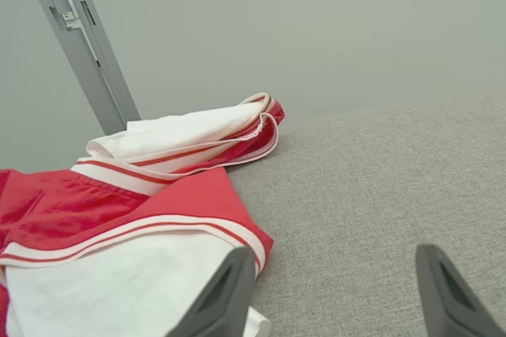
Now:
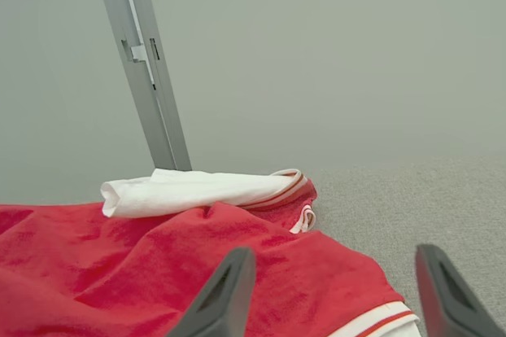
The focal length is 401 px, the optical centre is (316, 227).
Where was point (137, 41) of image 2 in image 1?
[67, 5]
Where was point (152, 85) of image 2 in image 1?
[94, 55]
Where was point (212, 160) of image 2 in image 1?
hidden
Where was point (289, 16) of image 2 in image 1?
out of view
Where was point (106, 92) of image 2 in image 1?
[45, 68]
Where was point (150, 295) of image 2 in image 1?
hidden
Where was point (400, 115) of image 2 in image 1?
[368, 60]
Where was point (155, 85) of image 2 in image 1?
[97, 54]
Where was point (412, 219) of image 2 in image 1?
[388, 169]
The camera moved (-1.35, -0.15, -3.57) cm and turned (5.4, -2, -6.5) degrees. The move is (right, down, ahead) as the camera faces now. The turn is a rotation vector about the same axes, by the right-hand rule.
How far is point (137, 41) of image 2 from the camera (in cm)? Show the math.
In image 1: (67, 5)
Lens distortion: too large to triangulate
Depth: about 68.9 cm
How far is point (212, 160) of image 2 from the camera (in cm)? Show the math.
In image 1: hidden, so can't triangulate
Depth: about 80.9 cm
